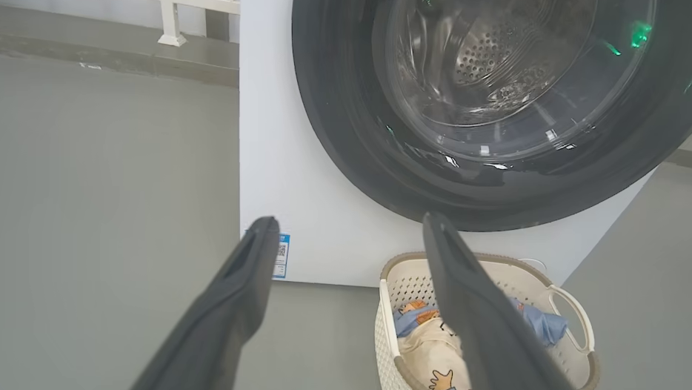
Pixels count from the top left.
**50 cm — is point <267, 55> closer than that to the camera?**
Yes.

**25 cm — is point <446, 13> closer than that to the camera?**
No.

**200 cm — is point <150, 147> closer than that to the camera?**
Yes.

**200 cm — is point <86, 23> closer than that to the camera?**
Yes.

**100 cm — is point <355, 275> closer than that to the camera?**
Yes.

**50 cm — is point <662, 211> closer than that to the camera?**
No.

